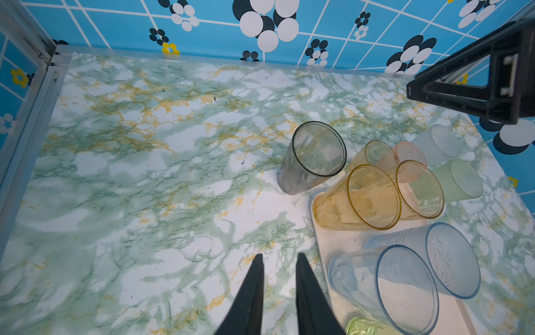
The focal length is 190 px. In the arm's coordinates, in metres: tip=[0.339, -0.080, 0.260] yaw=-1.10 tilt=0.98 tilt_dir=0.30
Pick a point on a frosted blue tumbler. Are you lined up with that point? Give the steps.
Frosted blue tumbler: at (379, 296)
Spot straight below the gripper: (240, 262)
Offset right in the image ≈ 0.139 m
Offset up in the image ≈ -0.031 m
Image right, in the arm's axes = (cos(yaw), sin(yaw)) = (cos(-1.10), sin(-1.10)) = (0.454, -0.891)
Image up, in the arm's axes = (-sin(yaw), cos(yaw)) = (0.891, 0.454)
Move = offset right × image right + offset up × image up = 0.139 × (0.454, -0.891) + (-0.031) × (0.891, 0.454) = (0.035, -0.138) m
Target = tip + move = (0.339, -0.080) + (0.035, -0.138) = (0.374, -0.218) m
Length of the move = √(0.035² + (-0.138)²) = 0.142 m
Lined up (within 0.02 m)? 0.142 ≥ 0.02, so no
